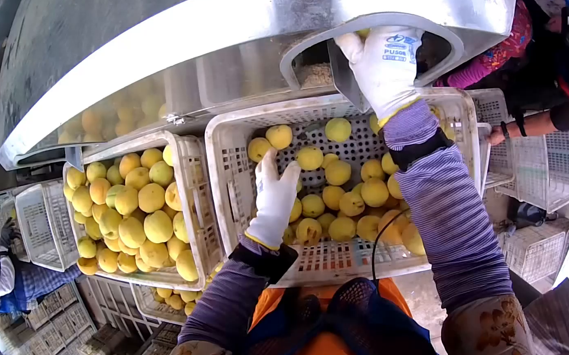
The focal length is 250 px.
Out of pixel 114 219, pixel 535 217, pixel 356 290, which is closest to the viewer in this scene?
pixel 356 290

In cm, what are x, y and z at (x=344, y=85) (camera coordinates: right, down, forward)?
(8.2, -13.0, 32.9)

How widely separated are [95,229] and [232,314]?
562 mm

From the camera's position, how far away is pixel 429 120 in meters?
0.228

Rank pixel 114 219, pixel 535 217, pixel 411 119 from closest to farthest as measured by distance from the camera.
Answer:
pixel 411 119 < pixel 114 219 < pixel 535 217

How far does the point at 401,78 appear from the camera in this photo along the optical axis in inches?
9.06

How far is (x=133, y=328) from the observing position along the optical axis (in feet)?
5.124

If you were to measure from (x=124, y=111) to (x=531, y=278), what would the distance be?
242.4 centimetres

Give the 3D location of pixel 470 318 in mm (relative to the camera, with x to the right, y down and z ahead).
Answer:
(179, 140, 167)

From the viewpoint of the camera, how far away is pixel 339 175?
644mm

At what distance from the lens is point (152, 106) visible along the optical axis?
1.748 feet

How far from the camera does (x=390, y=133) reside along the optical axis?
0.247 metres

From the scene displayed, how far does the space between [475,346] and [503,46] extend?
97.9 centimetres

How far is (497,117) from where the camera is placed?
40.24 inches

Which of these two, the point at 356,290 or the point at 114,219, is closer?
the point at 356,290

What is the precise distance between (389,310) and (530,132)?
37.34 inches

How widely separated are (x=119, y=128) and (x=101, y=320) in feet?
7.824

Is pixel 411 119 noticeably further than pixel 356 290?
No

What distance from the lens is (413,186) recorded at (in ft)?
0.817

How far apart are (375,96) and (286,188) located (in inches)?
7.98

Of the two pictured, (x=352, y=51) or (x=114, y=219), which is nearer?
(x=352, y=51)

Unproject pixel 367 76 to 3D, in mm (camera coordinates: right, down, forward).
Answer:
(86, -108, 241)

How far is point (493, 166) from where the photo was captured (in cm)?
115.1
